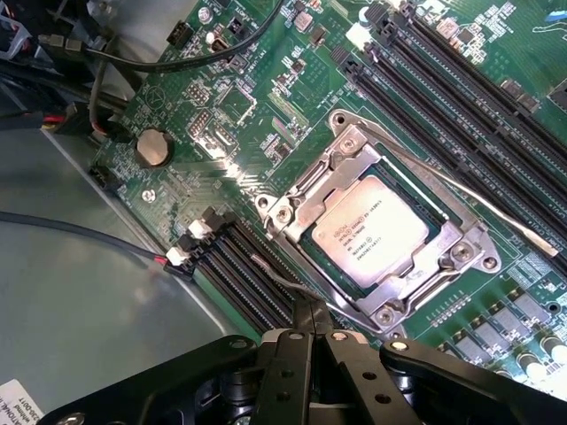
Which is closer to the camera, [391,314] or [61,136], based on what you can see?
[391,314]

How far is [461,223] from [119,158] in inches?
7.32

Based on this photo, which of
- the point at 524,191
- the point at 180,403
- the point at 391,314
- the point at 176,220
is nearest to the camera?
the point at 180,403

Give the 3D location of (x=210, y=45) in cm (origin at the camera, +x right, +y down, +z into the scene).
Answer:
(-3.5, -8.2, 16.6)

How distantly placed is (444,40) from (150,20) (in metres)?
0.161

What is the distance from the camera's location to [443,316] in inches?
6.40

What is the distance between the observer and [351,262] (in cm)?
16.4

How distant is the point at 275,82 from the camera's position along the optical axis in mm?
172

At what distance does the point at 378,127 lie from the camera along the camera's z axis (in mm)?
159

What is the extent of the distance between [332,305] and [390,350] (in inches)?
3.06

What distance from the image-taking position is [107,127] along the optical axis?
184 millimetres

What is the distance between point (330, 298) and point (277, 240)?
0.130 feet

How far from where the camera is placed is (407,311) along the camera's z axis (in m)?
0.163

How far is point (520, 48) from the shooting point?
0.141m

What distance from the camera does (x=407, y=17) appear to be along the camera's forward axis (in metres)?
0.143

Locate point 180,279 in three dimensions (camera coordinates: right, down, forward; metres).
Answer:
(-0.057, 0.035, 0.194)

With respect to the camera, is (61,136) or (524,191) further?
(61,136)

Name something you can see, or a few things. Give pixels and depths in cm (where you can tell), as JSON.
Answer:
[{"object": "thin black cable", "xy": [80, 233]}, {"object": "big green motherboard", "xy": [221, 107], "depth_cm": 18.1}, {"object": "thin silver lever", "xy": [462, 189], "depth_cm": 15.3}]
